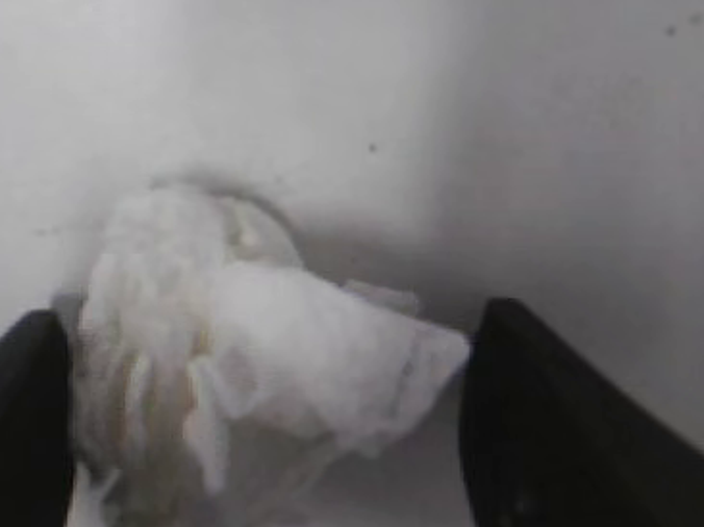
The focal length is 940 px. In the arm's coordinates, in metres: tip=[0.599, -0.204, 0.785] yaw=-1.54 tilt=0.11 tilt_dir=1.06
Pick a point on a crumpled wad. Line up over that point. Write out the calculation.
Crumpled wad: at (229, 377)
Where the gripper would land: (272, 386)
Error right in the picture ≈ -0.004 m
Error up in the picture ≈ 0.008 m
Picture right, in the arm's axes = (cos(yaw), sin(yaw)) = (cos(-1.54), sin(-1.54)) = (0.031, -1.000)
Picture up, in the arm's axes = (-sin(yaw), cos(yaw)) = (1.000, 0.031)
Move = error right · picture right + error up · picture up = -0.004 · (0.031, -1.000) + 0.008 · (1.000, 0.031) = (0.008, 0.004) m
Goal = tip + move = (0.599, -0.204) + (0.008, 0.004) = (0.607, -0.200) m
Distance to move = √(0.008² + 0.004²) = 0.009 m
Lined up already (within 0.02 m)? 0.009 < 0.02, so yes
